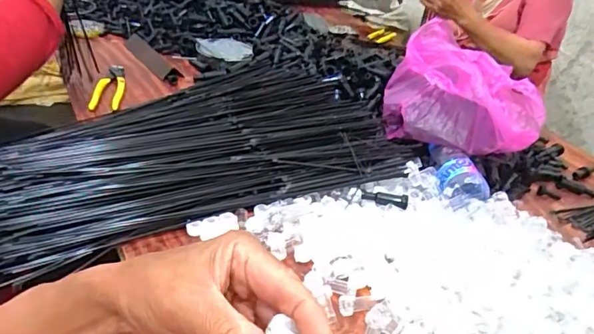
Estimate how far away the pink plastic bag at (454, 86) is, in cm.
82.7
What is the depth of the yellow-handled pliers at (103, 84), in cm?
88.2
